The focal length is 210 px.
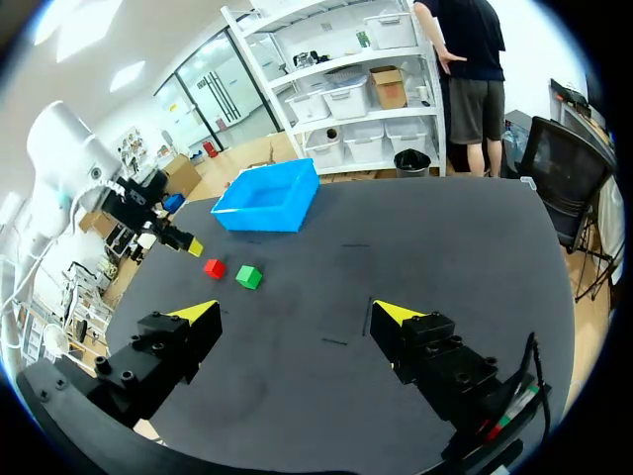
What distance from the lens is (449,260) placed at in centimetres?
25.0

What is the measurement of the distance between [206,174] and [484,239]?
3672 millimetres

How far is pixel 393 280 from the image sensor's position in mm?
273

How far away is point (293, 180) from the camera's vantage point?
521 mm

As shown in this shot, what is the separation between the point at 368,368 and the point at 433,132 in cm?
160.3

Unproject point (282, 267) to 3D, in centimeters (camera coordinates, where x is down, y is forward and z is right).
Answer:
(6.5, 37.0, -4.0)

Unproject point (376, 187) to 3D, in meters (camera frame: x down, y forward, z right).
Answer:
(-0.092, 0.418, 0.151)

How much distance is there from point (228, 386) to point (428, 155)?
163.1cm

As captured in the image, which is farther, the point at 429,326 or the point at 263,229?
the point at 263,229

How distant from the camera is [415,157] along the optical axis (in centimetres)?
121.7

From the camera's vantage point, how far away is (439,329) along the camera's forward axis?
0.204ft

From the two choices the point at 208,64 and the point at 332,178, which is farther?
the point at 208,64

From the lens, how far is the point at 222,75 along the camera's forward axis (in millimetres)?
2724

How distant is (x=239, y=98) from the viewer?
3.043 metres

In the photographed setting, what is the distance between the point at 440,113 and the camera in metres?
0.946

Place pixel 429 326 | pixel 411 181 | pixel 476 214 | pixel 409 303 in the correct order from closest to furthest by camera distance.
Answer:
pixel 429 326
pixel 409 303
pixel 476 214
pixel 411 181

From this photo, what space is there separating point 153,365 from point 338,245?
0.329 metres

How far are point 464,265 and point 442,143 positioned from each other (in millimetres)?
1296

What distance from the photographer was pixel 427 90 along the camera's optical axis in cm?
99.5

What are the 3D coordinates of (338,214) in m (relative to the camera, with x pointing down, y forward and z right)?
(-0.033, 0.408, 0.067)

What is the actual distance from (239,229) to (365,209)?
0.965 feet

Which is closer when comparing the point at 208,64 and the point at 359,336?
the point at 359,336

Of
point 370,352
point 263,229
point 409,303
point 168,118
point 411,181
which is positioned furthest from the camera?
point 168,118
